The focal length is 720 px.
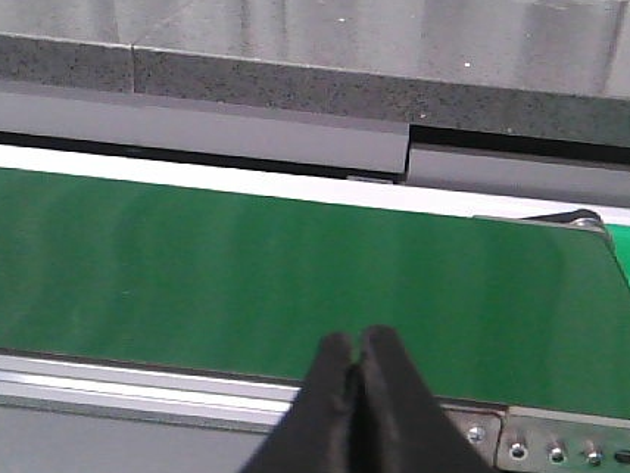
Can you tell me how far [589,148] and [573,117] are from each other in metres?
0.043

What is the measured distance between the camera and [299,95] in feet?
1.846

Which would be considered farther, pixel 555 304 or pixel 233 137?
pixel 233 137

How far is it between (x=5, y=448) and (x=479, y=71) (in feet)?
1.389

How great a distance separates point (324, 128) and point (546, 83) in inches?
7.08

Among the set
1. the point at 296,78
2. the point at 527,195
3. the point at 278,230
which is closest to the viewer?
the point at 278,230

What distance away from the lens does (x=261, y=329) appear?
0.311 m

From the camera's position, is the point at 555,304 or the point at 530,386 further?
the point at 555,304

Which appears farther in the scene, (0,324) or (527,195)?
(527,195)

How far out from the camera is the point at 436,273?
35.6cm

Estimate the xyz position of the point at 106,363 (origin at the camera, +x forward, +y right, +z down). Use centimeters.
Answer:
(29.1, -8.0, 4.9)

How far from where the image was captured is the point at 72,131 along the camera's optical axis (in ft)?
1.967

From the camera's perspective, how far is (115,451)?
1.083ft

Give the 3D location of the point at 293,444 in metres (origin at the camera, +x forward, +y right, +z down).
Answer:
(0.082, -0.002, 0.023)

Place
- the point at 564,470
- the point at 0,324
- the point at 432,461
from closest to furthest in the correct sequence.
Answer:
the point at 432,461, the point at 564,470, the point at 0,324

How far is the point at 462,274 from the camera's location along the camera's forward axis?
14.08 inches

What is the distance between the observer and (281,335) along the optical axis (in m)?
0.309

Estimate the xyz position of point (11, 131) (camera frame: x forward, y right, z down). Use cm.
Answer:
(60.6, -24.8, -8.6)

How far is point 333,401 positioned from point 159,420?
23.3 centimetres

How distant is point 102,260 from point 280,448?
0.941ft

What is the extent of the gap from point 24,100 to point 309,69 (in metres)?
0.231

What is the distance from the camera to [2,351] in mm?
293

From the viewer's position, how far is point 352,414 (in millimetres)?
89
